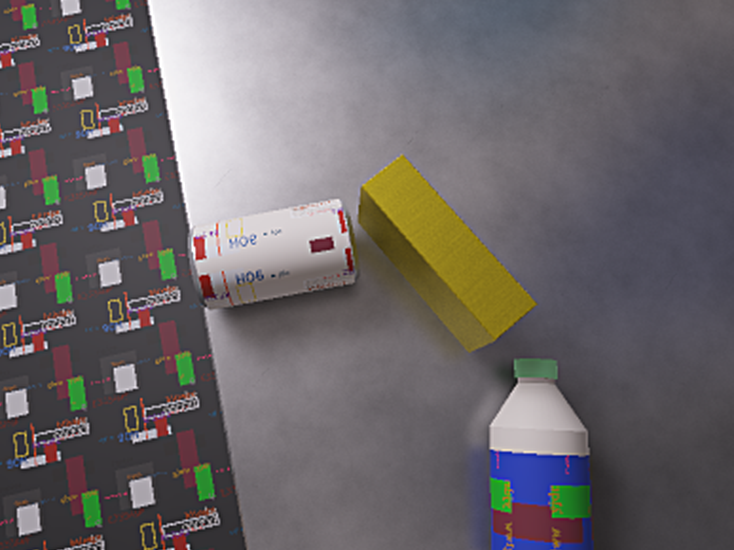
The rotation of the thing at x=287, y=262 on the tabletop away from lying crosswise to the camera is 12°.
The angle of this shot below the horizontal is 78°.
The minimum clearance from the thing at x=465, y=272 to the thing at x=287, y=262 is 0.9 cm.
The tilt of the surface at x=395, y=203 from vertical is 89°.
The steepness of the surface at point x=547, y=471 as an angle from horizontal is 7°.
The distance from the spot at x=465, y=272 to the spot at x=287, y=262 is 12.7 cm.
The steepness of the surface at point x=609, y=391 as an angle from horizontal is 0°.
